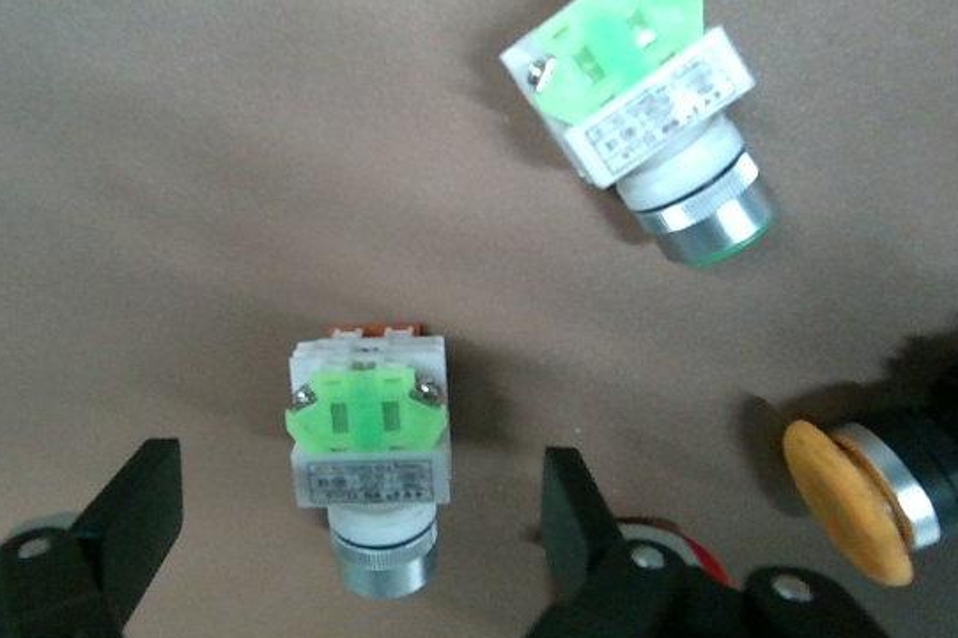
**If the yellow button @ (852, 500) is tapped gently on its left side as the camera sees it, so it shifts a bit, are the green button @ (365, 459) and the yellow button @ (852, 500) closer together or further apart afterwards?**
further apart

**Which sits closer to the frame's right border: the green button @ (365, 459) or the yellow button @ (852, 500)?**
the yellow button

